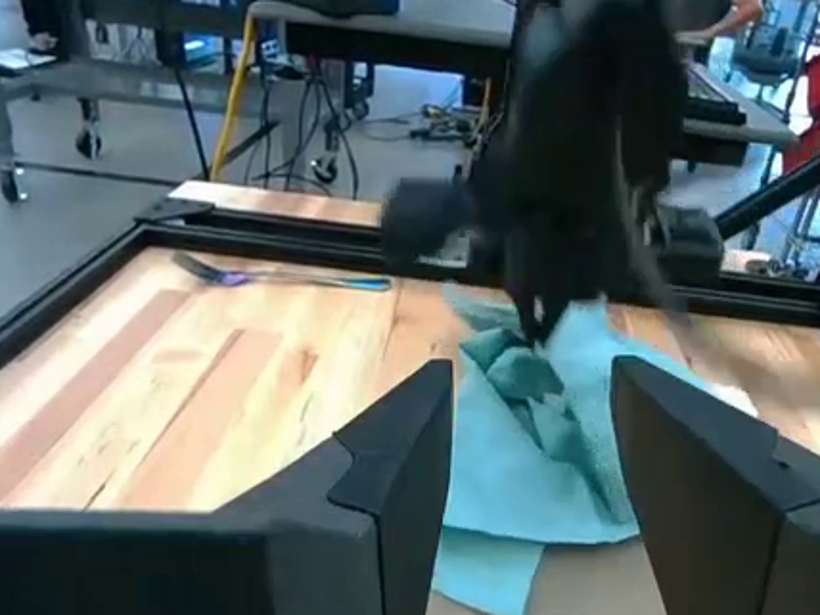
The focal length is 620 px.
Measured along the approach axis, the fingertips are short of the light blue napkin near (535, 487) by 228 mm.
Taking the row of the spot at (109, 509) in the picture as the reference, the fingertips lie above it.
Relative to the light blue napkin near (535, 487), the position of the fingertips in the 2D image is higher.
